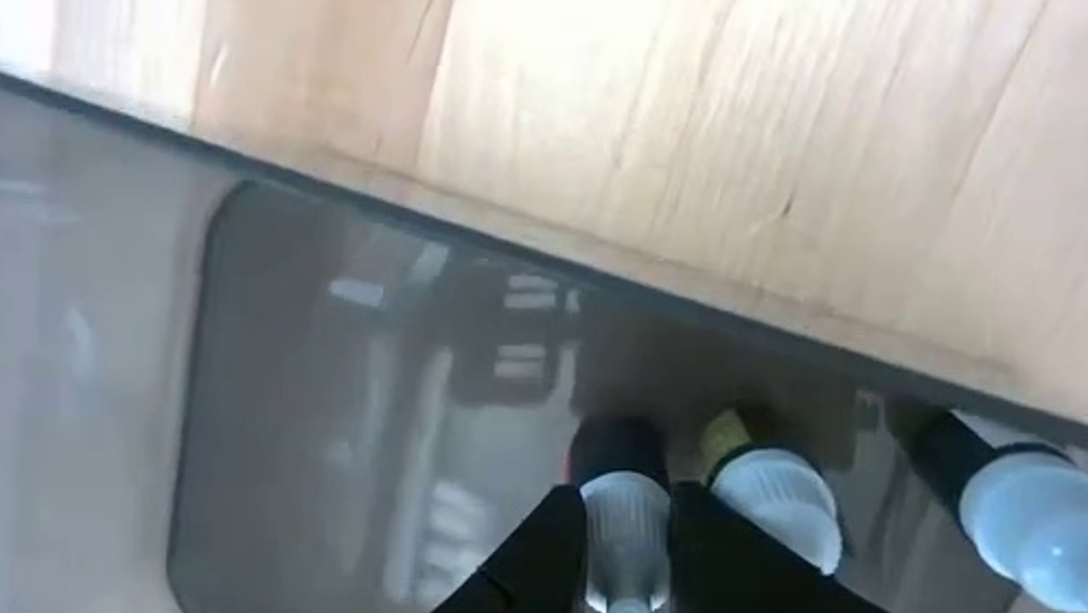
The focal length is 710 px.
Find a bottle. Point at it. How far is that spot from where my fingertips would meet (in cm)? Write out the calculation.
Where the fingertips would meet: at (630, 521), depth ≈ 11.0 cm
Bottle: at (1047, 530), depth ≈ 8.8 cm
Ahead = object depth - fingertip depth = 8.8 - 11.0 = -2.2 cm
Right of the fingertips ≈ 5.1 cm
Down from the fingertips ≈ -0.2 cm
Distance = sqrt(ahead^2 + right^2 + down^2) = sqrt((-2.2)^2 + 5.1^2 + (-0.2)^2) = 5.6 cm
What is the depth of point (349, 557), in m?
0.160
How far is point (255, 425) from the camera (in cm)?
15.6
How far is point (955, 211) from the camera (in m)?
0.117
